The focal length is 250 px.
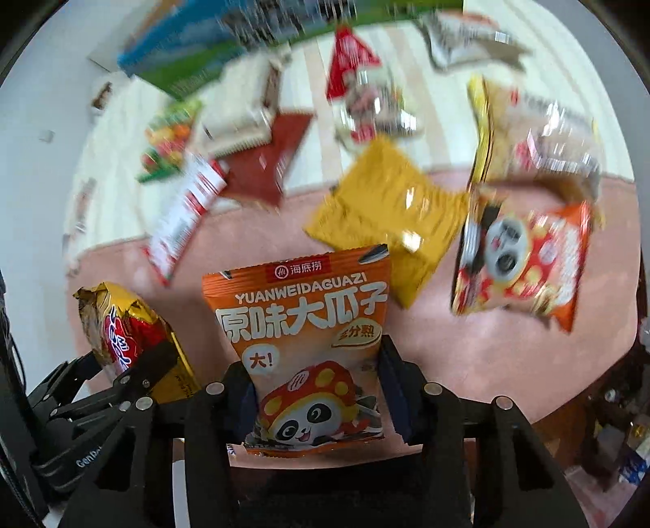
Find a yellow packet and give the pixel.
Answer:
(386,211)

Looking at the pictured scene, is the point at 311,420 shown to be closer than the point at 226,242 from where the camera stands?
Yes

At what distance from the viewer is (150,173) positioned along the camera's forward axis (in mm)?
222

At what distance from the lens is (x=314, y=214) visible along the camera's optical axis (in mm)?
181

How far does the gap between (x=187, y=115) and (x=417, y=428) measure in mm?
327

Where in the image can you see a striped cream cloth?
(317,101)

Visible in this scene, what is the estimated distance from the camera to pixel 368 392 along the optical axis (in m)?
0.11

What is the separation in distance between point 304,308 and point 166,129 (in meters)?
0.29

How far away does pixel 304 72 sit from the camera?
172 millimetres

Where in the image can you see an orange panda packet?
(524,260)

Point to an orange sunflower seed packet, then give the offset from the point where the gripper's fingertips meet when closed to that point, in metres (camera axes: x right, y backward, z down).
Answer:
(300, 317), offset (-0.009, 0.037, -0.021)

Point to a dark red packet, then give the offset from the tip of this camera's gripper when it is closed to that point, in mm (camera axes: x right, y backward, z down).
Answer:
(267, 166), offset (-46, -58, -125)

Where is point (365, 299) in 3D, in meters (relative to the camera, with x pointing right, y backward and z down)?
(0.016, -0.093, 0.009)

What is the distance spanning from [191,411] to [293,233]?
14.5 cm

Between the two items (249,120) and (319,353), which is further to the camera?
(249,120)

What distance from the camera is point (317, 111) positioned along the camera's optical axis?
6.74 inches

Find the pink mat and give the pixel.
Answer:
[447, 365]

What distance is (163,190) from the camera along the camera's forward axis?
0.711 ft

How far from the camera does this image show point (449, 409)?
2.58 inches

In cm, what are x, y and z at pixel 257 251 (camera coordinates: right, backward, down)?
(-5.2, -19.5, -1.9)

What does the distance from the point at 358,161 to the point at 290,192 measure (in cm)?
5.7

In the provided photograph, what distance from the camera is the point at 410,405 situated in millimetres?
74

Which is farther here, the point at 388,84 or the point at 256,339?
the point at 388,84
